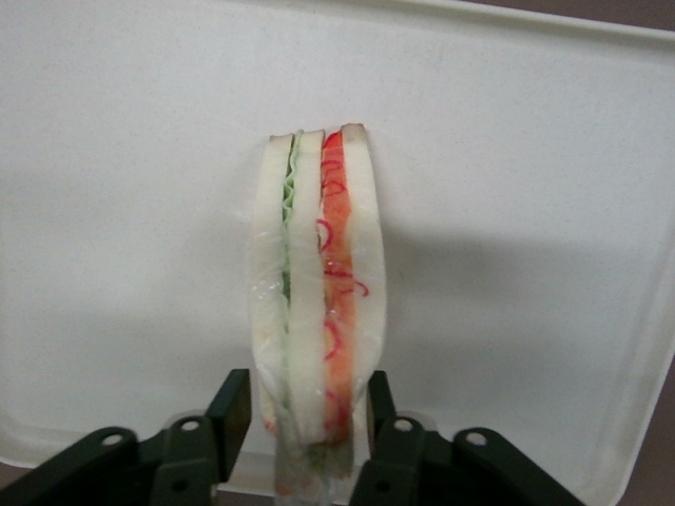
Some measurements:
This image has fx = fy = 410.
The lateral offset of the tray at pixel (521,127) from the gripper fingertips is 10.1 cm to the right.
The vertical component of the tray's offset from the gripper axis, in the wrist image, is 10.9 cm up.
To be level with the tray, the gripper must still advance 5.3 cm.
